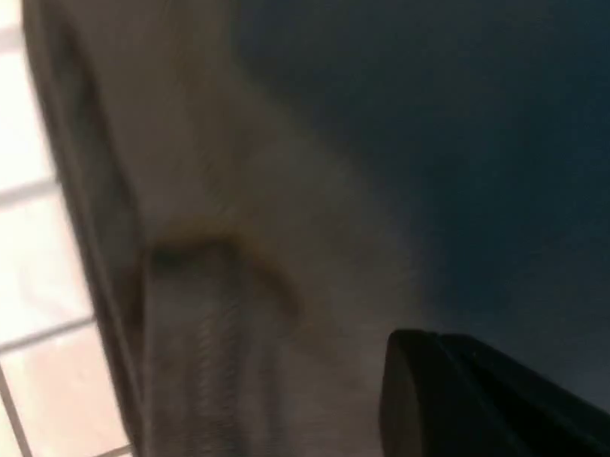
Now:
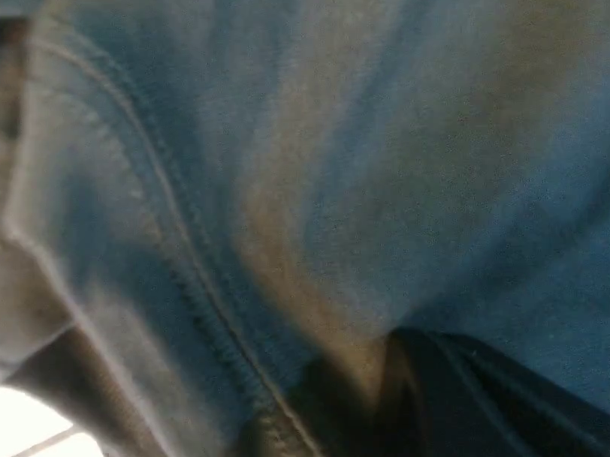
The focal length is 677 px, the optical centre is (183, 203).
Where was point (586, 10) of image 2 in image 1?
out of view
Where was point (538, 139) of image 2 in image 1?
out of view
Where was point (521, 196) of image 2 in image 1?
out of view
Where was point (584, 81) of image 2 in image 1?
out of view
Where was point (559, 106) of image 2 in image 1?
out of view
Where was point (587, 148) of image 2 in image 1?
out of view
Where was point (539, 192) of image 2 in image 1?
out of view
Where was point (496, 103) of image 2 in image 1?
out of view
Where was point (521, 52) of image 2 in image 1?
out of view
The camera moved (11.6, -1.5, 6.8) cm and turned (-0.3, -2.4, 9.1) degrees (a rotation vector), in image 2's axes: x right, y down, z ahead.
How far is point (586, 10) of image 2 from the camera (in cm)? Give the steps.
Match in image 1: out of view, so can't triangulate
Estimated depth ~ 12.3 cm
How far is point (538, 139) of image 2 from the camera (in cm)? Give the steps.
Match in image 1: out of view, so can't triangulate
Estimated depth ~ 12.1 cm
